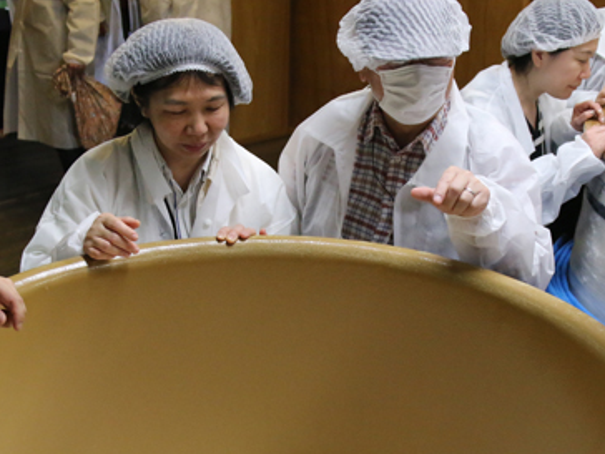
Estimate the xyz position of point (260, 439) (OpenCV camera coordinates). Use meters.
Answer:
(-0.08, 0.40, 1.52)

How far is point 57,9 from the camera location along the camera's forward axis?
3369 millimetres

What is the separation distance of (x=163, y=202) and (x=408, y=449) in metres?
0.64

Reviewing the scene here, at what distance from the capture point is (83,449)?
1384 millimetres

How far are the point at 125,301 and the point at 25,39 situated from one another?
2.46 meters

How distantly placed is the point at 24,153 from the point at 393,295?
3.39 metres

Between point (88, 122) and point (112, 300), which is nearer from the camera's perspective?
point (112, 300)

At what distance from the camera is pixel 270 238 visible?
1406 millimetres

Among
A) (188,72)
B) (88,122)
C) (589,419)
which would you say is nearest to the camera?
(589,419)

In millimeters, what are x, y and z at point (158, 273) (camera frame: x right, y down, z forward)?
(-242, 79, 1366)

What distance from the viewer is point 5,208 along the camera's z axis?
362cm

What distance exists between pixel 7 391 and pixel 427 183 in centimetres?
78

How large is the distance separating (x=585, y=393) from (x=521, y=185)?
1.32 feet

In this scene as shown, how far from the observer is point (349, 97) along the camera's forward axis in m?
1.56

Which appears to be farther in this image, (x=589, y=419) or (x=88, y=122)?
(x=88, y=122)

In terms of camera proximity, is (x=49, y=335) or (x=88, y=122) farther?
(x=88, y=122)

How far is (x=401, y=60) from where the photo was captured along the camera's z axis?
1.36 m

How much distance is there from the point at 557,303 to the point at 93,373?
0.77 m

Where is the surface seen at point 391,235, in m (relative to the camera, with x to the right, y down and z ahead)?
(0.17, 0.02, 1.51)

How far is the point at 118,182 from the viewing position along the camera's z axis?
149 cm

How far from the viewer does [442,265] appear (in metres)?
1.34

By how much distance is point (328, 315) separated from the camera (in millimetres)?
1434

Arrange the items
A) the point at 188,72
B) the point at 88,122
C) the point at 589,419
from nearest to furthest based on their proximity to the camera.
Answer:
the point at 589,419
the point at 188,72
the point at 88,122
